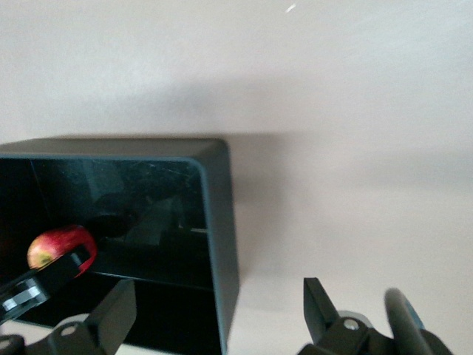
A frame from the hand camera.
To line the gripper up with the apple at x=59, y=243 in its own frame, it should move 21.2 cm left and 4.4 cm down.
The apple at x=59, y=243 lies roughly 28.9 cm from the fingertips.
